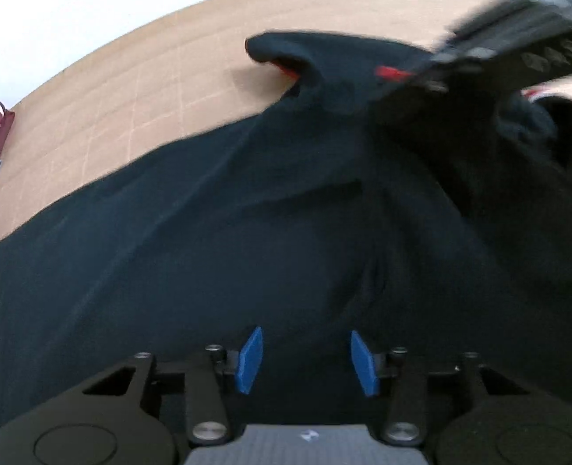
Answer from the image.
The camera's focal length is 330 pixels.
Does the gap between the lens and the spot at pixel (184,190) exceed 59 cm? True or false? False.
What's the z-distance of the dark navy cotton shirt at (267,228) from the camera, in centimeters? A rough figure will do. Looks like 23 cm.
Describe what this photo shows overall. A dark navy piece of fabric, which looks like a garment, is spread over a light wood-grain surface. A black gripper with two blue-tipped fingers reaches in from the bottom edge. Another dark mechanical part, blurry and close to the camera, is at the upper right.
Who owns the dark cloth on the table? Can't tell from the photo.
